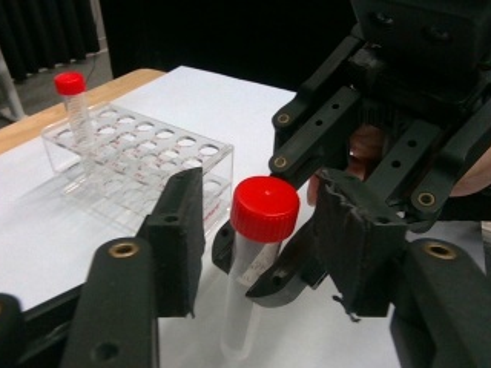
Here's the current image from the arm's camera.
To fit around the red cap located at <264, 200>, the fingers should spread 2.0 cm.
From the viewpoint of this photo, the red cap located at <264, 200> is 10.2 cm away.
